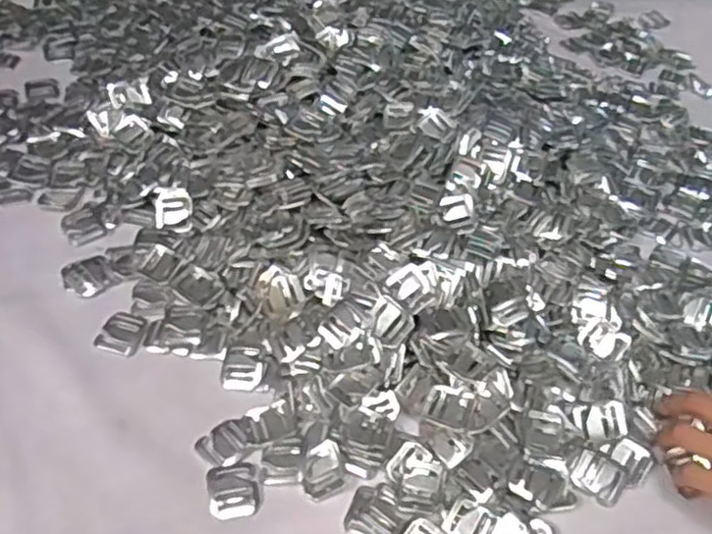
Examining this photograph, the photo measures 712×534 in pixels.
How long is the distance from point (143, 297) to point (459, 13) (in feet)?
1.500

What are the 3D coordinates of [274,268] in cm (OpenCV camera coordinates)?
(-6.2, 0.1, 55.0)

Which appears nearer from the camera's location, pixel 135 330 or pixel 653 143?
pixel 135 330

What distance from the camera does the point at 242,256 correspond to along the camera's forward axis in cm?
56.2

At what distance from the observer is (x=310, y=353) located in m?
0.514

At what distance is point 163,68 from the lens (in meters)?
0.689

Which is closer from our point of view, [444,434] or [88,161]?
[444,434]

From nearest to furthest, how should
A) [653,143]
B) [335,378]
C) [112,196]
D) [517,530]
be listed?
[517,530]
[335,378]
[112,196]
[653,143]

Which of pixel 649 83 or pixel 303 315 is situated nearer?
pixel 303 315

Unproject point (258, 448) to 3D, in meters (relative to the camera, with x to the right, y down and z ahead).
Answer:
(-0.065, 0.122, 0.483)

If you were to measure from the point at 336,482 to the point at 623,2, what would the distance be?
0.744 metres

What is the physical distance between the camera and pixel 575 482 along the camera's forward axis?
0.470 meters

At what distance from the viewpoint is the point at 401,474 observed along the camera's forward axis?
46.7 centimetres

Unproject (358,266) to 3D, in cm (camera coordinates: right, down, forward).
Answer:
(0.2, 0.0, 54.3)

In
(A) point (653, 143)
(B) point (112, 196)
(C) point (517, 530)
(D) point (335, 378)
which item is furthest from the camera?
(A) point (653, 143)

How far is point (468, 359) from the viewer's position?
1.634 ft

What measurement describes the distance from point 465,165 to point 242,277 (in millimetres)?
218

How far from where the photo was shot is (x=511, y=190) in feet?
2.003

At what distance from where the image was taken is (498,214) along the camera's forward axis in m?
0.591

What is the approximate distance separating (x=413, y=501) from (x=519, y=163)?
313 millimetres

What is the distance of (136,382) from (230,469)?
101mm

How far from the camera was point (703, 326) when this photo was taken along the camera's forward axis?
0.546 metres

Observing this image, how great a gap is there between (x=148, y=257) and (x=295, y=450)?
0.673 ft
